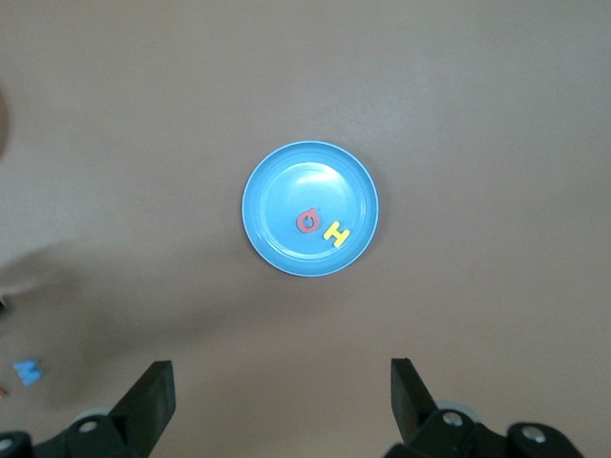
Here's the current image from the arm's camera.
Do you know how wide the blue plate at (310,196) is? [cm]
20cm

Depth reading at the blue plate at (310,196)? [cm]
55cm

